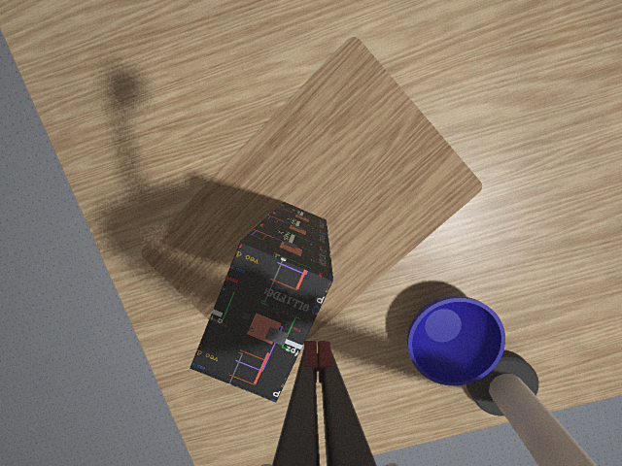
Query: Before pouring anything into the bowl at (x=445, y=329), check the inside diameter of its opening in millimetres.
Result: 109
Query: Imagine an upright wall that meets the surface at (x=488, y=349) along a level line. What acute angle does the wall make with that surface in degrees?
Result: 23
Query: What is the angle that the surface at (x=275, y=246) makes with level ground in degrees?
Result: 90
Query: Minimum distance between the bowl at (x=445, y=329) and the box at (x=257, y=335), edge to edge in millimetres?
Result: 146
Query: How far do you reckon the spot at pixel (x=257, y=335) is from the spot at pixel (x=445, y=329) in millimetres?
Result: 339
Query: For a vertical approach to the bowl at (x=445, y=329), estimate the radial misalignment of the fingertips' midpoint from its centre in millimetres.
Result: 213
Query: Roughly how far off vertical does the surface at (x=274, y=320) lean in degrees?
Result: 90
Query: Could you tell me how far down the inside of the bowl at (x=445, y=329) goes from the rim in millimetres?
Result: 46
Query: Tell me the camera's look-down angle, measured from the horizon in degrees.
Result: 79
